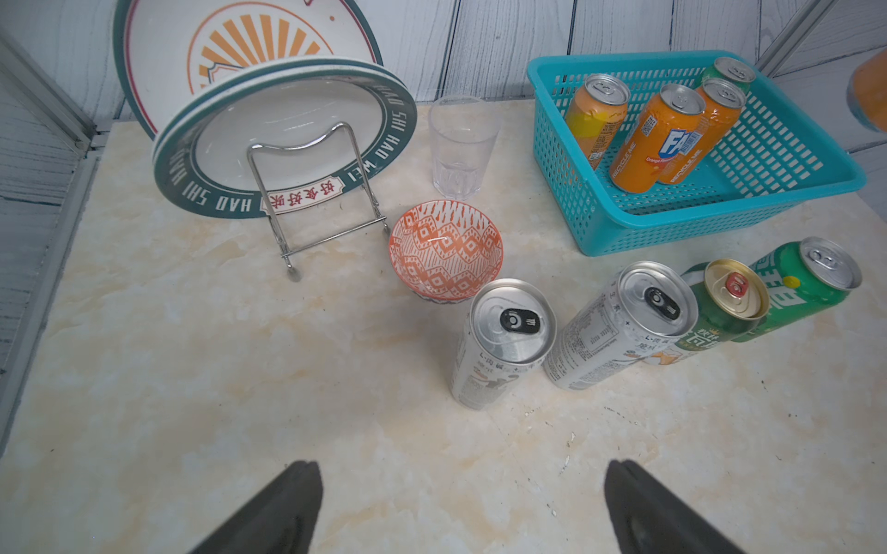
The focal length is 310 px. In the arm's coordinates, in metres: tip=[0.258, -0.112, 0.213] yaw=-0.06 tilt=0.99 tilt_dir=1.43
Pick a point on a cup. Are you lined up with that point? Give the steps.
Cup: pixel (454, 162)
Where the gripper would land if lowered straight down: (427, 476)
Offset right in the picture: about 0.016 m
Offset up in the picture: about 0.291 m
Picture right, in the arm's axes = (cos(yaw), sin(yaw)) = (cos(-0.06), sin(-0.06)) = (0.998, -0.060)
Picture up, in the arm's axes = (-sin(yaw), cos(yaw)) = (0.060, 0.998)
Move = offset right * picture right + offset up * picture up = 0.016 * (0.998, -0.060) + 0.291 * (0.060, 0.998) = (0.033, 0.289) m
New position = tip + move = (0.258, -0.112) + (0.033, 0.289) = (0.291, 0.177) m
Length of the move = sqrt(0.033^2 + 0.289^2) = 0.291 m
Lined up (within 0.02 m)? 0.291 >= 0.02, so no
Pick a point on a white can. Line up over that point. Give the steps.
White can: pixel (506, 341)
Where the gripper would land if lowered straight down: (427, 476)
Offset right in the picture: about 0.037 m
Offset up in the picture: about 0.063 m
Picture right, in the arm's axes = (cos(yaw), sin(yaw)) = (cos(-0.06), sin(-0.06)) = (0.998, -0.060)
Picture up, in the arm's axes = (-sin(yaw), cos(yaw)) = (0.060, 0.998)
Move = offset right * picture right + offset up * picture up = 0.037 * (0.998, -0.060) + 0.063 * (0.060, 0.998) = (0.041, 0.061) m
New position = tip + move = (0.258, -0.112) + (0.041, 0.061) = (0.299, -0.051) m
Length of the move = sqrt(0.041^2 + 0.061^2) = 0.073 m
Lined up to begin with (within 0.02 m)? 0.073 >= 0.02, so no
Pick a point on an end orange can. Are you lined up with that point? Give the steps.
End orange can: pixel (666, 123)
Where the gripper would land if lowered straight down: (427, 476)
Offset right in the picture: about 0.255 m
Offset up in the picture: about 0.330 m
Picture right, in the arm's axes = (cos(yaw), sin(yaw)) = (cos(-0.06), sin(-0.06)) = (0.998, -0.060)
Picture up, in the arm's axes = (-sin(yaw), cos(yaw)) = (0.060, 0.998)
Move = offset right * picture right + offset up * picture up = 0.255 * (0.998, -0.060) + 0.330 * (0.060, 0.998) = (0.274, 0.314) m
New position = tip + move = (0.258, -0.112) + (0.274, 0.314) = (0.532, 0.202) m
Length of the move = sqrt(0.274^2 + 0.314^2) = 0.417 m
Lined up (within 0.02 m)? 0.417 >= 0.02, so no
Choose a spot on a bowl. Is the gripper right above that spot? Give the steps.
Bowl: pixel (445, 245)
Where the gripper would land if lowered straight down: (427, 476)
Offset right in the picture: about 0.011 m
Offset up in the picture: about 0.219 m
Picture right, in the arm's axes = (cos(yaw), sin(yaw)) = (cos(-0.06), sin(-0.06)) = (0.998, -0.060)
Picture up, in the arm's axes = (-sin(yaw), cos(yaw)) = (0.060, 0.998)
Move = offset right * picture right + offset up * picture up = 0.011 * (0.998, -0.060) + 0.219 * (0.060, 0.998) = (0.024, 0.218) m
New position = tip + move = (0.258, -0.112) + (0.024, 0.218) = (0.282, 0.106) m
Length of the move = sqrt(0.024^2 + 0.218^2) = 0.219 m
Lined up (within 0.02 m)? 0.219 >= 0.02, so no
